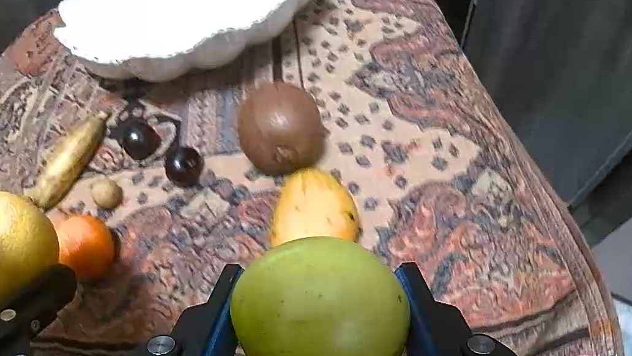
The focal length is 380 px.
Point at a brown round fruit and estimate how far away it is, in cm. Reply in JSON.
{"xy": [281, 131], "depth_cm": 22.9}
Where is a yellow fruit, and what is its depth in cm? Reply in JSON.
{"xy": [315, 203], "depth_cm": 21.0}
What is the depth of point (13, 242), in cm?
11.4
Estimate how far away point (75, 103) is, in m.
0.319
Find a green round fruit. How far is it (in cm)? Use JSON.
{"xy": [319, 314], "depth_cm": 7.8}
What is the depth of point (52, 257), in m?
0.133
